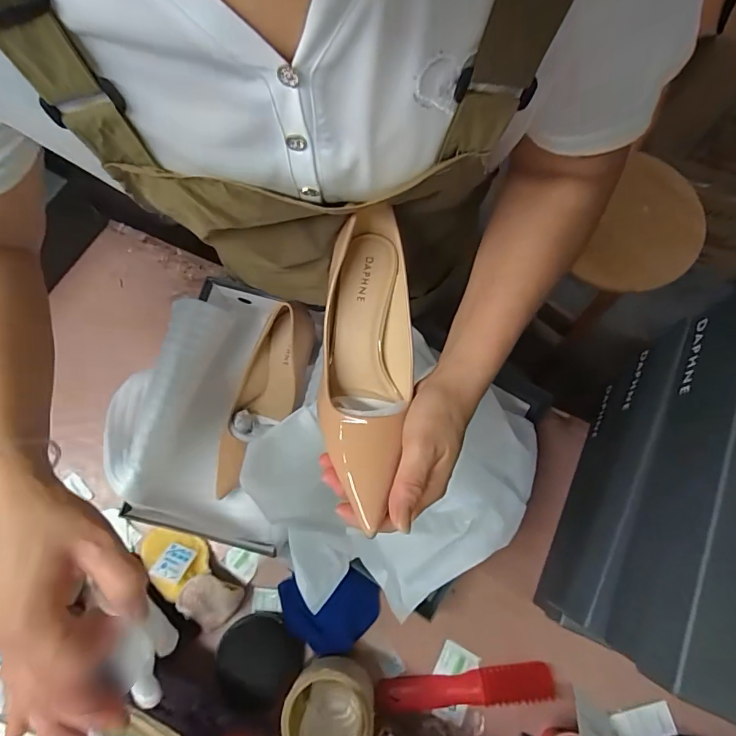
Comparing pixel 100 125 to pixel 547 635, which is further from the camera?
pixel 547 635

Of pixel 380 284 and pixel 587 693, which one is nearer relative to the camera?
pixel 380 284

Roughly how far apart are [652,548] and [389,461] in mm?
212

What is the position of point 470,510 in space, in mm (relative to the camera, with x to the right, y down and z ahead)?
(101, 140, 438)

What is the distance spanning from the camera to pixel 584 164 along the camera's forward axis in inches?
12.84

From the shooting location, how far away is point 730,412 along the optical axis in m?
0.315

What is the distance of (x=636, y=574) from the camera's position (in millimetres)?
344

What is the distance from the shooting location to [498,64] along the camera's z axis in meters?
0.214

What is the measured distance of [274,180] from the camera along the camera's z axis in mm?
284

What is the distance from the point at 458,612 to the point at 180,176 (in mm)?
535

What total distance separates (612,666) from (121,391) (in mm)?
673

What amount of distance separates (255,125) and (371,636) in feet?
1.735

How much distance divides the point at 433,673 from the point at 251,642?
0.211 meters

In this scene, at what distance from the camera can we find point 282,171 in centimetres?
27.8

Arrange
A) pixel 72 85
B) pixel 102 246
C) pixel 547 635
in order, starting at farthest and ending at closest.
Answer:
pixel 102 246 > pixel 547 635 > pixel 72 85

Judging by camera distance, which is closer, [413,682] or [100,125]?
[100,125]

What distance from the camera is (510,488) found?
0.462 meters

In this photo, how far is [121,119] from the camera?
24.2 cm

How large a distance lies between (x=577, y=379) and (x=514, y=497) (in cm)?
108.5

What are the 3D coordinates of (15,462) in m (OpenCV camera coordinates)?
(-0.214, 0.058, 0.272)

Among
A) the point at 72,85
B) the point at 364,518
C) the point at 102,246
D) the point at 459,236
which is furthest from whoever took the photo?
the point at 102,246

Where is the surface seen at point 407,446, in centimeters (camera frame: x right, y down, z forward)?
(2.8, 5.5, 31.5)

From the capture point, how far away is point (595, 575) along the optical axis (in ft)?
1.223
